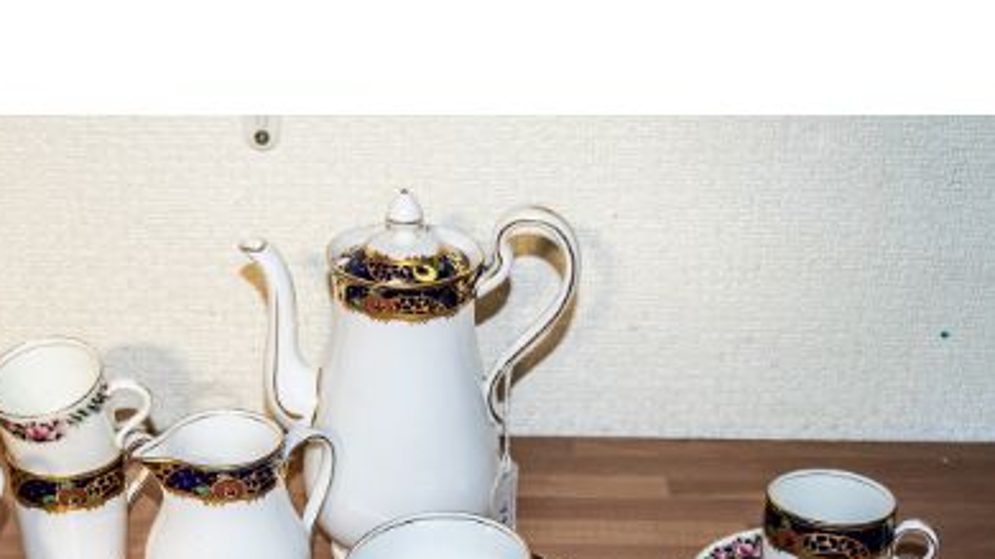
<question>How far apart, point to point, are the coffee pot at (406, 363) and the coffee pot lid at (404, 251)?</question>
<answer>~5.1 cm.</answer>
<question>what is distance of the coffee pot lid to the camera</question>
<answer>~106.7 cm.</answer>
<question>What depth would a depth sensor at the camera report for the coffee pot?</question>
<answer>~107.7 cm.</answer>
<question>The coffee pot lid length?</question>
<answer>~6.8 cm.</answer>
